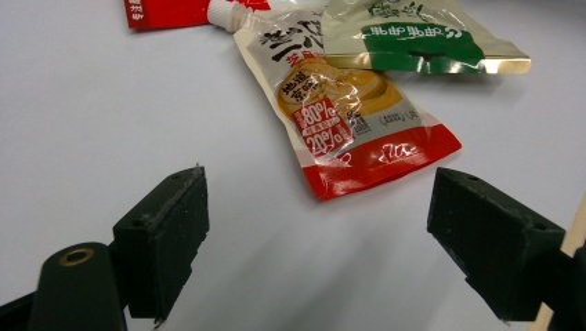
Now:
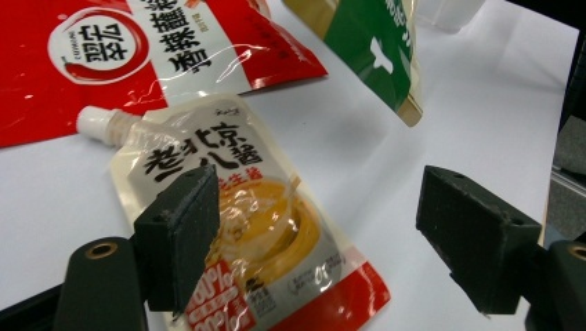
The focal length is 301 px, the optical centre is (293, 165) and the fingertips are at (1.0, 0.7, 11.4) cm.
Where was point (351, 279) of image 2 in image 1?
[429, 128]
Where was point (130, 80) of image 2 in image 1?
out of view
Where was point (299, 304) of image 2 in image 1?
[388, 131]
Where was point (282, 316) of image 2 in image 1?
[375, 137]
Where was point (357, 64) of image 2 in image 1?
out of view
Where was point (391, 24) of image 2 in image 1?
out of view
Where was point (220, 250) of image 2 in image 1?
[325, 91]
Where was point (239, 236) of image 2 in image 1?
[340, 84]
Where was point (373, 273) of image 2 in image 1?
[447, 131]
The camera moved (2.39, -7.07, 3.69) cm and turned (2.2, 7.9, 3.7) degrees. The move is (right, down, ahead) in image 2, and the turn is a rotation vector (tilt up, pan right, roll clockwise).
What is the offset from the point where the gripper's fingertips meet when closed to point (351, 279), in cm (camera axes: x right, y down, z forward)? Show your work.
Same point in image 1: (429, 128)
Lens distortion: small
Without the rotation = (429, 128) rotated by (-2.2, -7.9, -3.7) degrees = (379, 134)
Parallax in y = 134 - 279 = -145 px
Pixels from centre = 134 - 165 = -31 px
Depth = (focal length · move down - pixels from centre · move ahead) / parallax = (301 · (-7.07) - (-31) · 3.69) / (-145) = (-2128.07 - (-114.39)) / (-145) = -2013.68 / (-145) = 13.9 cm
Right of the camera = (x - centre x) · depth / focal length = (351 - 293) · 13.9 / 301 = 2.7 cm
Down from the camera = (y - centre y) · depth / focal length = (279 - 165) · 13.9 / 301 = 5.3 cm
Offset = (right, down, depth) - fingertips = (2.7, 5.3, 13.9) - (1.0, 0.7, 11.4) = (1.7, 4.6, 2.5) cm
Between the fingers? no
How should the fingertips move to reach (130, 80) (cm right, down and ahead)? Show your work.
Same point in image 1: out of view, so can't triangulate
Estimated depth ≈ 19.8 cm
Right of the camera = (x - centre x) · depth / focal length = (130 - 293) · 19.8 / 301 = -10.7 cm
Down from the camera = (y - centre y) · depth / focal length = (80 - 165) · 19.8 / 301 = -5.6 cm
Offset = (right, down, depth) - fingertips = (-10.7, -5.6, 19.8) - (1.0, 0.7, 11.4) = (-11.7, -6.3, 8.4) cm
Between the fingers? no
